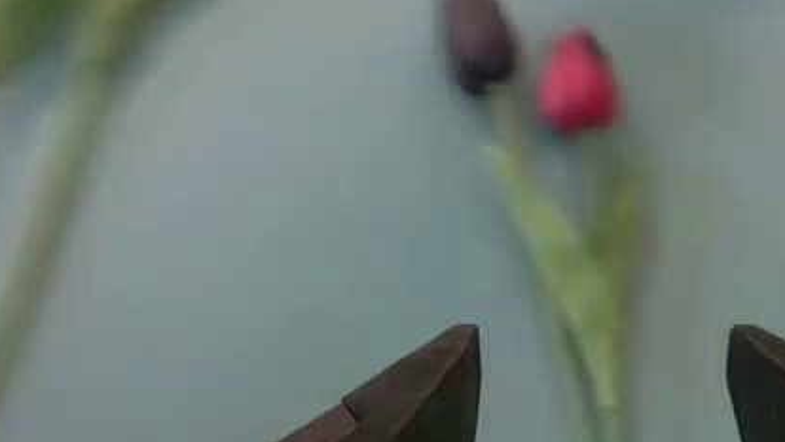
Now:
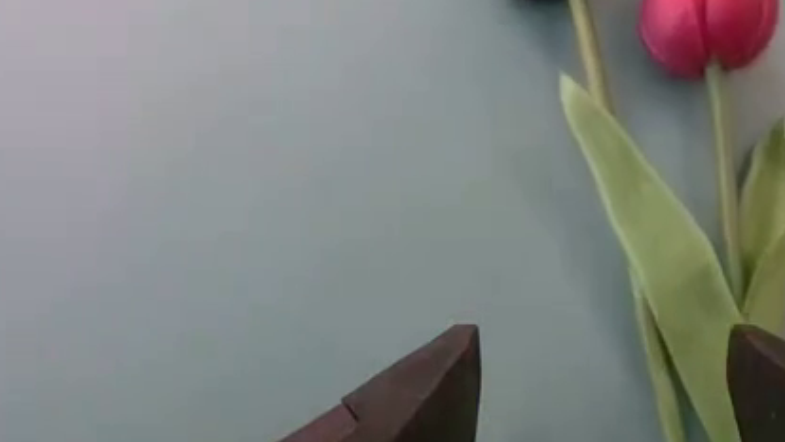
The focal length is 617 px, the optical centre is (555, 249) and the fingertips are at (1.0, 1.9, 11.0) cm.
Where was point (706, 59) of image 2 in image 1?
[575, 126]
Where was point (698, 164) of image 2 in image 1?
[578, 188]
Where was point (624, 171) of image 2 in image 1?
[528, 201]
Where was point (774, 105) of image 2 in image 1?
[631, 142]
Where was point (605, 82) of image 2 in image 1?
[518, 142]
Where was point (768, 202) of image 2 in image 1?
[622, 205]
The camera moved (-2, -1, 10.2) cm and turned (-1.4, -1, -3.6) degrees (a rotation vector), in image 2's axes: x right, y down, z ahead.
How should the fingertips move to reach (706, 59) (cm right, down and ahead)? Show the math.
Match in image 1: (575, 126)
Lens distortion: small
Without the rotation = (575, 126) rotated by (1.4, 1, 3.6) degrees = (594, 112)
Disparity in x = 594 - 706 = -112 px
Pixels from centre = 594 - 555 = 39 px
Depth = (focal length * move right - pixels from centre * move ahead) / disparity = (617 * (-2) - 39 * 10.2) / (-112) = (-1234 - 397.8) / (-112) = -1631.8 / (-112) = 14.6 cm
Right of the camera = (x - centre x) * depth / focal length = (706 - 555) * 14.6 / 617 = 3.6 cm
Down from the camera = (y - centre y) * depth / focal length = (59 - 249) * 14.6 / 617 = -4.5 cm
Offset = (right, down, depth) - fingertips = (3.6, -4.5, 14.6) - (1.0, 1.9, 11.0) = (2.6, -6.4, 3.6) cm
Between the fingers? no
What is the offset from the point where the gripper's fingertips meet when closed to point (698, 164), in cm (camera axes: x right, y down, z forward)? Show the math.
Match in image 1: (578, 188)
Lens distortion: small
Without the rotation = (578, 188) rotated by (1.4, 1, 3.6) degrees = (593, 175)
Disparity in x = 593 - 698 = -105 px
Pixels from centre = 593 - 555 = 38 px
Depth = (focal length * move right - pixels from centre * move ahead) / disparity = (617 * (-2) - 38 * 10.2) / (-105) = (-1234 - 387.6) / (-105) = -1621.6 / (-105) = 15.4 cm
Right of the camera = (x - centre x) * depth / focal length = (698 - 555) * 15.4 / 617 = 3.6 cm
Down from the camera = (y - centre y) * depth / focal length = (164 - 249) * 15.4 / 617 = -2.1 cm
Offset = (right, down, depth) - fingertips = (3.6, -2.1, 15.4) - (1.0, 1.9, 11.0) = (2.6, -4.0, 4.4) cm
Between the fingers? no
